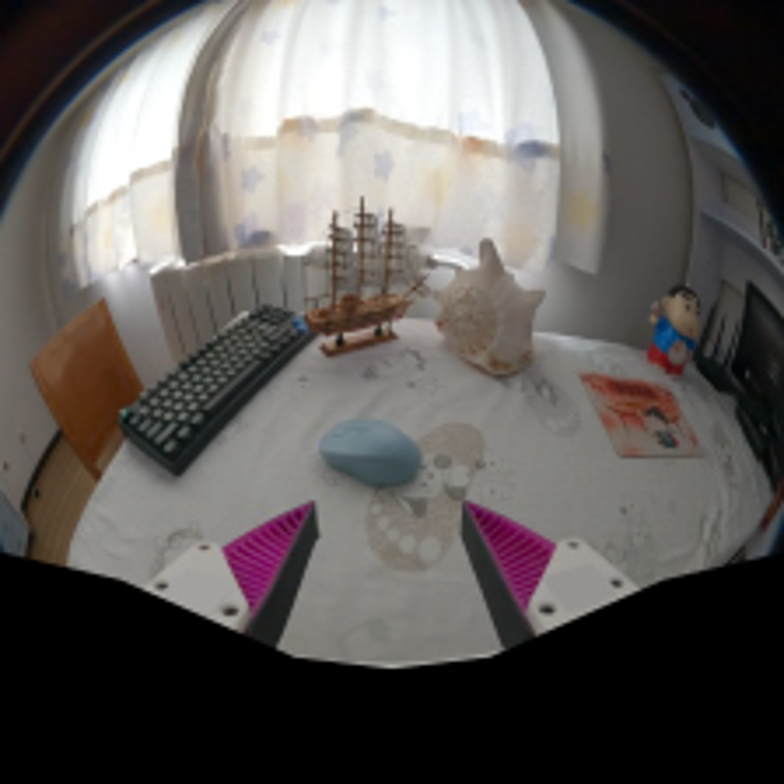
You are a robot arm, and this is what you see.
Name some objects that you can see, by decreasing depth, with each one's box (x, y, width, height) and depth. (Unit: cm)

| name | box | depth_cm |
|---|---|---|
| white radiator | [150, 245, 288, 119] | 74.2 |
| large conch shell | [434, 238, 112, 136] | 43.4 |
| wooden model ship | [304, 200, 120, 157] | 40.1 |
| blue computer mouse | [318, 420, 102, 66] | 27.7 |
| black keyboard | [119, 308, 196, 168] | 27.4 |

